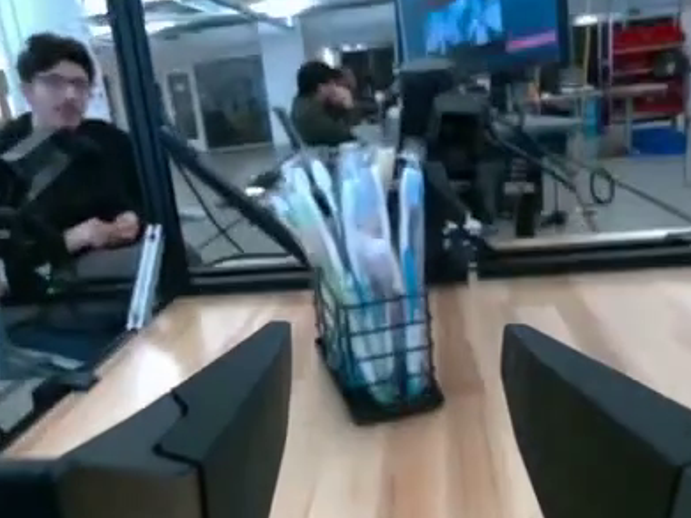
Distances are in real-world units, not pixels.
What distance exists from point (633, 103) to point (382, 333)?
5669mm

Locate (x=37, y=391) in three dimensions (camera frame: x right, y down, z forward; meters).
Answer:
(-0.307, 0.132, 0.571)

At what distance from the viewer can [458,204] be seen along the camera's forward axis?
53.8 centimetres

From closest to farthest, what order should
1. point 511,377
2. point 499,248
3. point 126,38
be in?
point 511,377 → point 126,38 → point 499,248

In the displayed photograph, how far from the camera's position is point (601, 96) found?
5.234 m

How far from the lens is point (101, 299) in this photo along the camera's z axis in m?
0.836

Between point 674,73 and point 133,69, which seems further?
point 674,73

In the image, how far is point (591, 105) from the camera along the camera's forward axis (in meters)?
5.267

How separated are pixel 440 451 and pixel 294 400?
0.485ft

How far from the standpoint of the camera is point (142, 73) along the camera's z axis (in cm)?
73.3

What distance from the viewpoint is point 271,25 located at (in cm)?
474.8

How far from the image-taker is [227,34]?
15.556ft

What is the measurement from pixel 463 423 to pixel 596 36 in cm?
557.9

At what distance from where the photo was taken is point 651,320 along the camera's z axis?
582mm

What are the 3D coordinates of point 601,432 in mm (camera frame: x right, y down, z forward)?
(32, 22, 72)

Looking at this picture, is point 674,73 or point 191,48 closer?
point 191,48

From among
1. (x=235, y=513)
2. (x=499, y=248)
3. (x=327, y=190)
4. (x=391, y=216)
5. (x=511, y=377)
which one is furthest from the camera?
(x=499, y=248)

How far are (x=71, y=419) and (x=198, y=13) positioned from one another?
482.7 centimetres

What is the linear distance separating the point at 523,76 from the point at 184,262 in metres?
0.736

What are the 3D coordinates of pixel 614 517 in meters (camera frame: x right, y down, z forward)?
(0.033, 0.032, 0.071)

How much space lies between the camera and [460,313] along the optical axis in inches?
25.75

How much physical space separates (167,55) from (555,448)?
205.10 inches

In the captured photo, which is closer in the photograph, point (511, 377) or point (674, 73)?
point (511, 377)
